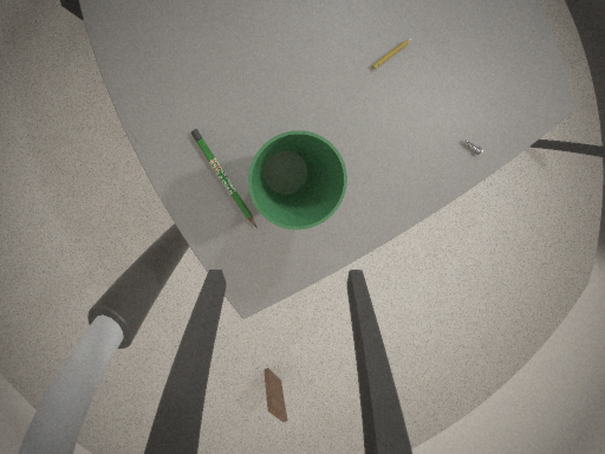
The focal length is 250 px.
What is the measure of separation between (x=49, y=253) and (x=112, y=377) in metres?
1.058

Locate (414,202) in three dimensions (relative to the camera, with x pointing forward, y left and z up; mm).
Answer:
(354, -167, 36)

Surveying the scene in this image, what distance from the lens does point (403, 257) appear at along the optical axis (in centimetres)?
141.7

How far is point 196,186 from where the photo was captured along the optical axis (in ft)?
0.965

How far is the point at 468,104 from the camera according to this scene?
32.4cm

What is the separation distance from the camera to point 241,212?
1.029 ft

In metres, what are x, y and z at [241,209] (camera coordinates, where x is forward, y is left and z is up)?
(0.305, 0.075, 0.021)

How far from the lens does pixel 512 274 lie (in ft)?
5.701

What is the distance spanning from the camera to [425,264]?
1468mm

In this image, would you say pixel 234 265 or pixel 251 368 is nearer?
pixel 234 265

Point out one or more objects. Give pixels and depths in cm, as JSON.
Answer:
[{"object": "cup", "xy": [297, 180], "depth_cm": 31.1}, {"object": "bolt", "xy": [475, 148], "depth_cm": 33.6}, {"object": "pencil", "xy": [222, 175], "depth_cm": 28.9}, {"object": "pen", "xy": [390, 54], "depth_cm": 27.8}]

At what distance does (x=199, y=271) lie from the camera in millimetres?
1223

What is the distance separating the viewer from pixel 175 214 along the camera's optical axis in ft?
0.979

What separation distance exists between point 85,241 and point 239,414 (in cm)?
168.0

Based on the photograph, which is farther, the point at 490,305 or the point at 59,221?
the point at 490,305

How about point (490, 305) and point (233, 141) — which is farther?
point (490, 305)

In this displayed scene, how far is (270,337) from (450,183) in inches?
53.40

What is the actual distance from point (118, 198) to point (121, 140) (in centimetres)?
29.1
